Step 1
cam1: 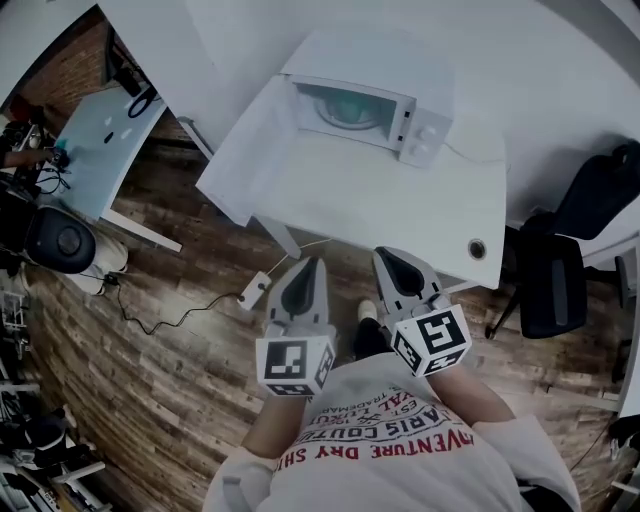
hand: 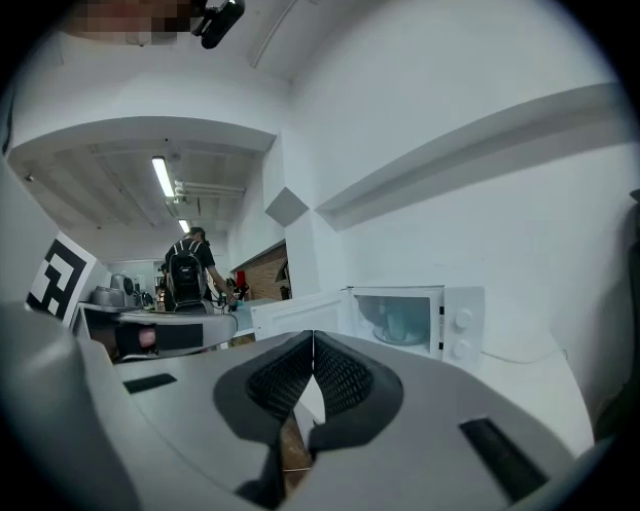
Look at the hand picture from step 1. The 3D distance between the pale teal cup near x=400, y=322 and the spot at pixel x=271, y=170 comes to 122.8 cm.
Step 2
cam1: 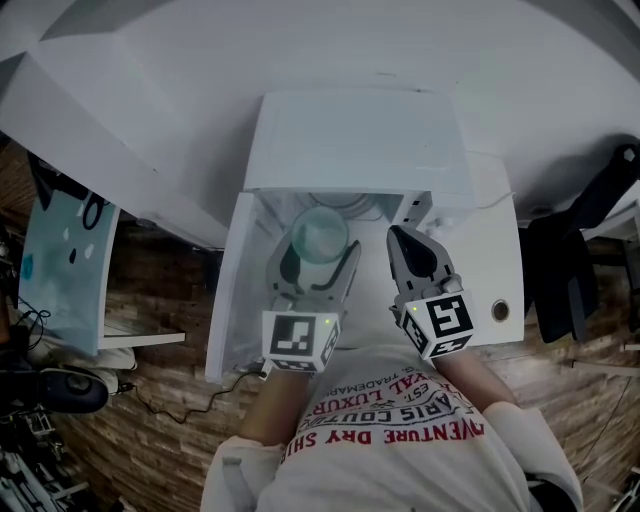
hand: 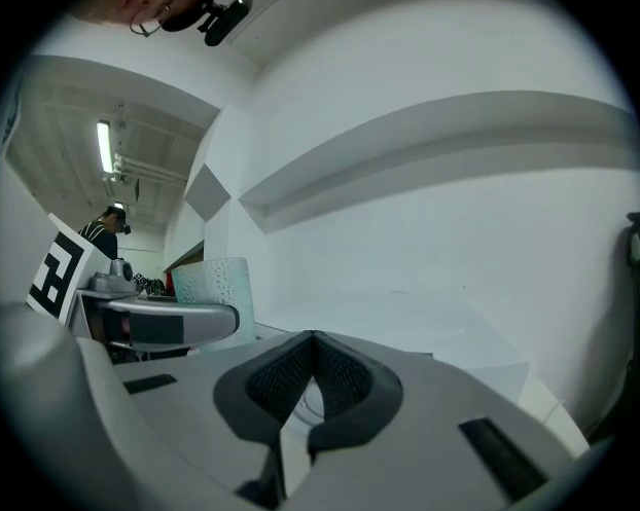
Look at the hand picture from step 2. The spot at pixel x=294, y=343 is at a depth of 9.0 cm.
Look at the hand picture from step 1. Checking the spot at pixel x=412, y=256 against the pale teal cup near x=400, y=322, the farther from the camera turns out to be the spot at pixel x=412, y=256.
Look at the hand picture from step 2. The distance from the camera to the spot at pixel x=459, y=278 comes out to 31.7 cm.
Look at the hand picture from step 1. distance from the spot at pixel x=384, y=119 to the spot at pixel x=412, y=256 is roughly 61.4 cm
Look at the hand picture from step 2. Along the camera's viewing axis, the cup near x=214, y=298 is 10.9 cm out.
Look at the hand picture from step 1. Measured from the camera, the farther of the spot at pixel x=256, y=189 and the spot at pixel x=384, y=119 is the spot at pixel x=256, y=189.
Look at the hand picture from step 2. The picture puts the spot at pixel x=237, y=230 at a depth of 63.6 cm.
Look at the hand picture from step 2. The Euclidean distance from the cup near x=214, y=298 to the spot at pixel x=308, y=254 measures 47.7 cm.
